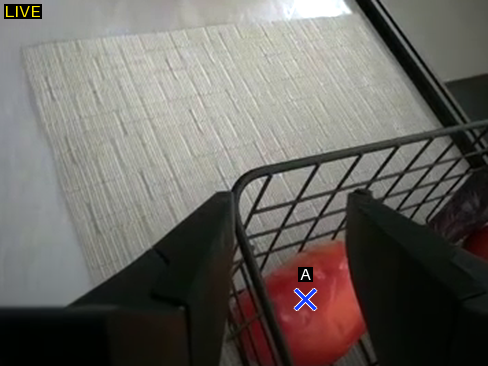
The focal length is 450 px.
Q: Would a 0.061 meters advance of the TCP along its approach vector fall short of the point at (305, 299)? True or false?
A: true
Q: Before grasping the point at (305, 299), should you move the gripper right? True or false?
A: true
